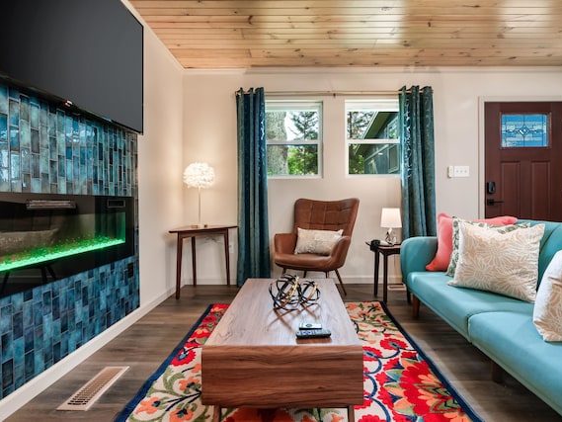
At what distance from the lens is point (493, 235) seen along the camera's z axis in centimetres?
191

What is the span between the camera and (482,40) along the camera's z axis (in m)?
3.01

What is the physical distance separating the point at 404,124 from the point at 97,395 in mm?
3525

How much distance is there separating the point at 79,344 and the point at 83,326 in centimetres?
10

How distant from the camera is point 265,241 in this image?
3.55 m

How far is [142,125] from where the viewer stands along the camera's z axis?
261 centimetres

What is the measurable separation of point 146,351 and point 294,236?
1865 mm

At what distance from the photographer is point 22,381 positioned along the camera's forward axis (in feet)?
4.94

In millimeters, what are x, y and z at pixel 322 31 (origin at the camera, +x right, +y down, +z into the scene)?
(370, -1606, 2822)

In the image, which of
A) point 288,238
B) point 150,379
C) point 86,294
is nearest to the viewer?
point 150,379

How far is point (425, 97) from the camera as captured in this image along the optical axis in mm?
3492

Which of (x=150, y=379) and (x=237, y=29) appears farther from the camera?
(x=237, y=29)

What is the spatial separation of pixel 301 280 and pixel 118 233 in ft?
4.63

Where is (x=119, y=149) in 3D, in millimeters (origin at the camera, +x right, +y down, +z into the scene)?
(-1218, -460, 2386)

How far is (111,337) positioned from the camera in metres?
2.20

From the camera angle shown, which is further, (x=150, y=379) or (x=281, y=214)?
(x=281, y=214)

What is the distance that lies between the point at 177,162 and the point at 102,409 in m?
2.57

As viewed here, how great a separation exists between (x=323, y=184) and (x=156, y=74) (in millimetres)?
2042

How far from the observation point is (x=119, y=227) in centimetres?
239

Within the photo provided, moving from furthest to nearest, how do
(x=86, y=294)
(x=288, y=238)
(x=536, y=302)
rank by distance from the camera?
(x=288, y=238)
(x=86, y=294)
(x=536, y=302)

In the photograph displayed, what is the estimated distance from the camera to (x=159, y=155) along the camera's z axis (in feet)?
10.0

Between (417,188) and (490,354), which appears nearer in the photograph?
(490,354)

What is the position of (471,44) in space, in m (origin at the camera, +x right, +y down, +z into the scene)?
(1.88, -1.63, 3.10)
